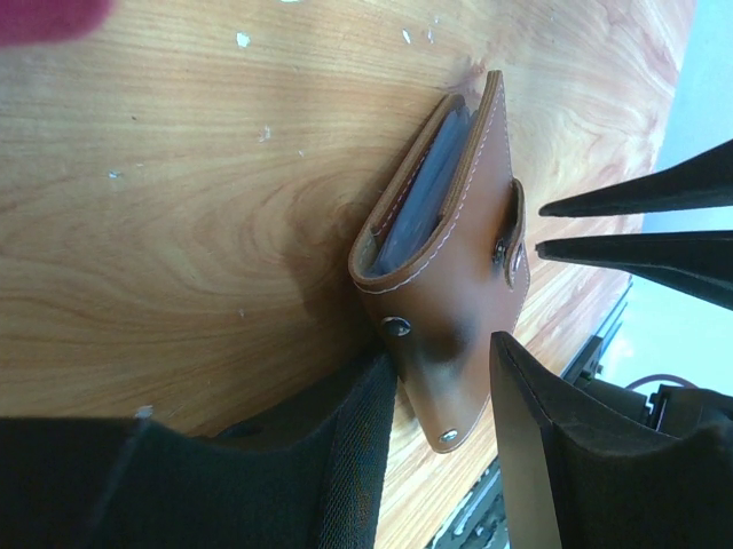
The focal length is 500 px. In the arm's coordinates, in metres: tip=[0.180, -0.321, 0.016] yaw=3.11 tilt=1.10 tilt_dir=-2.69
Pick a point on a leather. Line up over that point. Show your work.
Leather: at (457, 288)
Going straight down, the gripper lands at: (438, 340)
Gap right in the image ≈ -0.010 m (measured in the arm's xy plane; from this camera angle, the point appears right of the landing spot)
Gap up in the image ≈ 0.025 m
Image right, in the arm's axes = (cos(yaw), sin(yaw)) = (cos(3.11), sin(3.11)) = (-1.000, 0.032)
Image up, in the arm's axes = (-sin(yaw), cos(yaw)) = (-0.032, -1.000)
Move = gap right * image right + gap up * image up = -0.010 * (-1.000, 0.032) + 0.025 * (-0.032, -1.000) = (0.009, -0.025) m
Goal = tip + move = (0.180, -0.321) + (0.009, -0.025) = (0.189, -0.346) m
Distance to move = sqrt(0.009^2 + (-0.025)^2) = 0.027 m
Lined up to begin with (within 0.02 m)? 0.027 >= 0.02, so no
